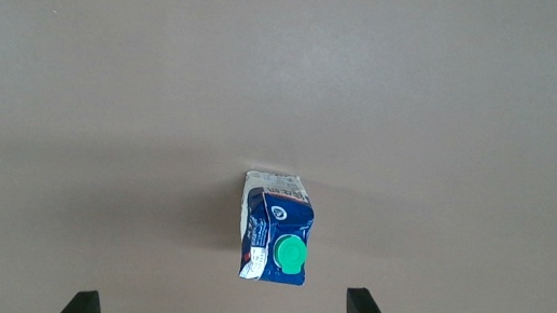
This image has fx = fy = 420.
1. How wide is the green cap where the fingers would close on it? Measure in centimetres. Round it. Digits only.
3
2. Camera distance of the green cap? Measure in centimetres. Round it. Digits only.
40
